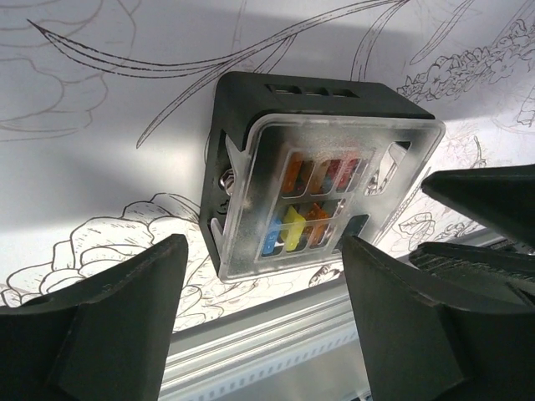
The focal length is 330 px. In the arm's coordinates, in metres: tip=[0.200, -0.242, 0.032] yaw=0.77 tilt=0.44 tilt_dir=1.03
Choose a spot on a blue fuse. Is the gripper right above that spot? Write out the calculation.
Blue fuse: at (270, 242)
Spot straight below the gripper: (254, 241)
Gap right in the picture ~ 0.003 m
Gap up in the picture ~ 0.006 m
Picture right, in the arm's axes = (cos(yaw), sin(yaw)) = (cos(0.77), sin(0.77)) = (0.718, 0.696)
Picture up, in the arm's axes = (-sin(yaw), cos(yaw)) = (-0.696, 0.718)
Move = gap right * picture right + gap up * picture up = 0.003 * (0.718, 0.696) + 0.006 * (-0.696, 0.718) = (-0.002, 0.006) m
Target = tip + move = (0.200, -0.242) + (-0.002, 0.006) = (0.198, -0.236) m
Distance to move = sqrt((-0.002)**2 + 0.006**2) = 0.006 m
Lined up (within 0.02 m)? 0.006 < 0.02, so yes
